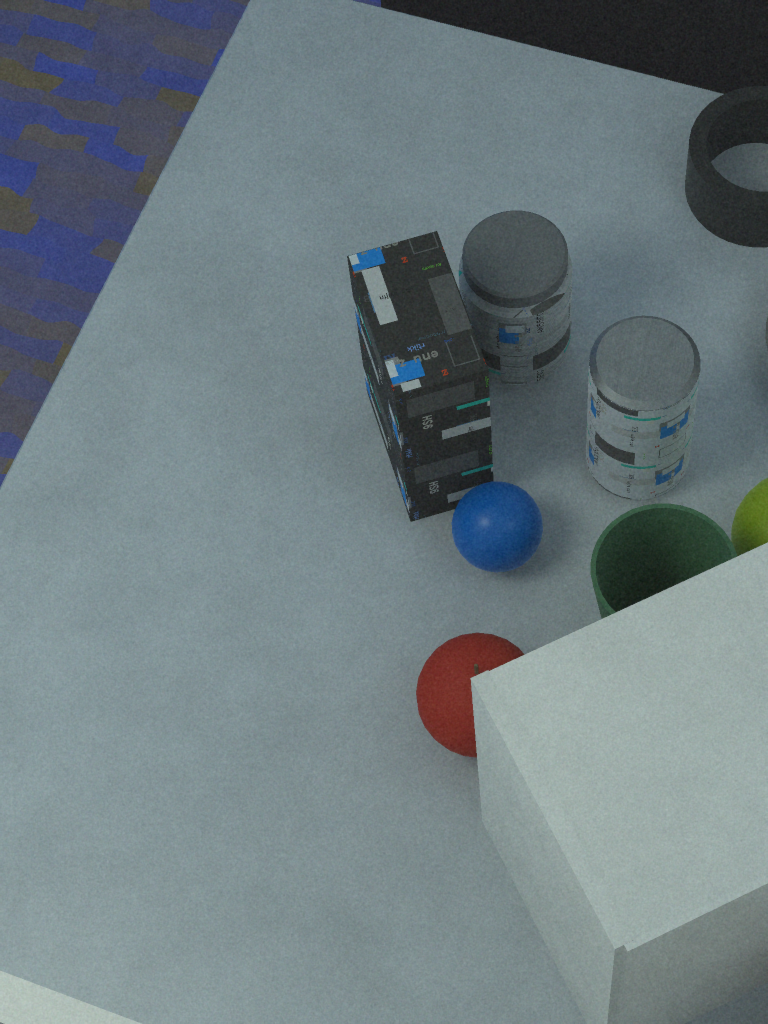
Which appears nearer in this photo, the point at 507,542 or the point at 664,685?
the point at 664,685

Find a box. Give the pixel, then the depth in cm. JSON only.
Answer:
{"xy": [423, 372], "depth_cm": 122.4}

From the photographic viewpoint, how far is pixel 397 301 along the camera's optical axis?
1.247 m

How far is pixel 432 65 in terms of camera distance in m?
1.528

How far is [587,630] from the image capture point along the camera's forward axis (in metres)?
1.079

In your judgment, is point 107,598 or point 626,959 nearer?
point 626,959

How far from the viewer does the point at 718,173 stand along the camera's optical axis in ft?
4.625

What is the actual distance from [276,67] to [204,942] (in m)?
0.645

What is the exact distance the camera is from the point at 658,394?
4.102 feet

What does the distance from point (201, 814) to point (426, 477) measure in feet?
0.811

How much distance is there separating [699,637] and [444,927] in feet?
0.892

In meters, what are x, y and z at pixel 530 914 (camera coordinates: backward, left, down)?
(-1.237, -0.085, 0.234)

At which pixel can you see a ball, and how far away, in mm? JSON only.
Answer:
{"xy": [497, 526], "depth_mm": 1294}

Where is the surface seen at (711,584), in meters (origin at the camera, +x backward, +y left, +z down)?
(-1.087, -0.167, 0.037)

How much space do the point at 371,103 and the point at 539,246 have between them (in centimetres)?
25.5

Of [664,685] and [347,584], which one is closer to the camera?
[664,685]

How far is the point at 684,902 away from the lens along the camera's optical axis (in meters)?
1.011

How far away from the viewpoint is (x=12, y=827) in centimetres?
128.3

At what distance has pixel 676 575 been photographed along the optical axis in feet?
4.246
